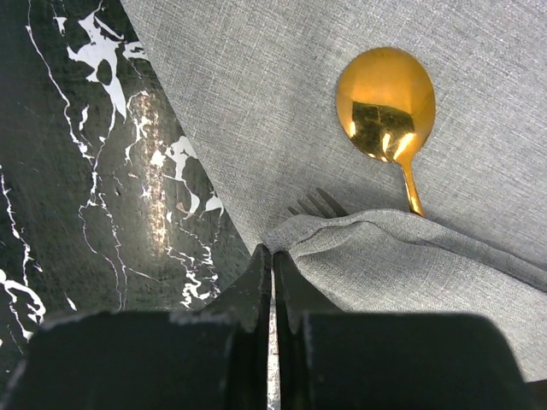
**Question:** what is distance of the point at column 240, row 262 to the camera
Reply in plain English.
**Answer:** Depth: 184mm.

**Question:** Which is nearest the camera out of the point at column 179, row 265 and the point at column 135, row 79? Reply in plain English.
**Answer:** The point at column 135, row 79 is closest.

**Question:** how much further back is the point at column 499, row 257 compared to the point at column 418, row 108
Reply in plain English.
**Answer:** 36mm farther.

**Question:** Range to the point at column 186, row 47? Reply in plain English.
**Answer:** Looks like 130mm.

